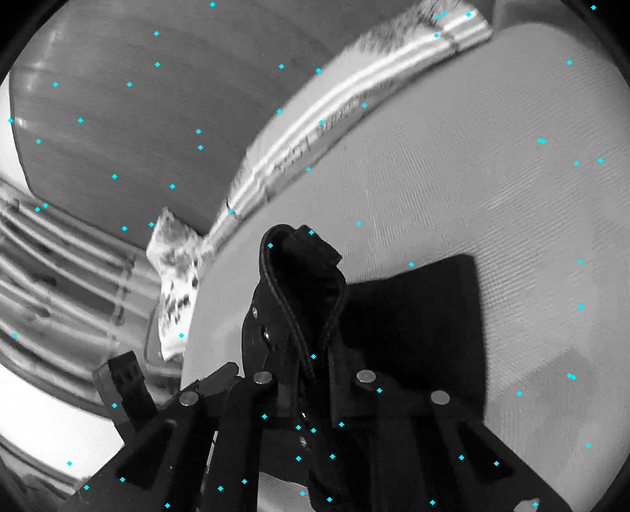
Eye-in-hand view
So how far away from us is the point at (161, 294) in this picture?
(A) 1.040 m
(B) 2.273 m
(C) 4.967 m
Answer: A
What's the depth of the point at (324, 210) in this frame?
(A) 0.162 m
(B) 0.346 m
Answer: B
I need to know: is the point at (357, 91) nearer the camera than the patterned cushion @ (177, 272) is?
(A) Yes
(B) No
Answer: A
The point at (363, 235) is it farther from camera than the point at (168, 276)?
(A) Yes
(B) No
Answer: B
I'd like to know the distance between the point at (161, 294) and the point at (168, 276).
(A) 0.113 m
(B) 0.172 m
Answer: A
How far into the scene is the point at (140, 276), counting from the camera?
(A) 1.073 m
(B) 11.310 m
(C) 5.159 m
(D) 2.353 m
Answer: A
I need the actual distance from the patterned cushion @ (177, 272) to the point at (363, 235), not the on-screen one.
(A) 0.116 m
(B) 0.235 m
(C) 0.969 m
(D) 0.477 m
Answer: C
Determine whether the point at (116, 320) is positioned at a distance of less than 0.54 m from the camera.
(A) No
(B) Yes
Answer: A
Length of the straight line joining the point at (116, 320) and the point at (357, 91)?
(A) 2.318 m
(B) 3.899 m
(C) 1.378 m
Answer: C
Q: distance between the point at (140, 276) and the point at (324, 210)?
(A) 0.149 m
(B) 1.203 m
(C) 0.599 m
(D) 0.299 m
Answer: B
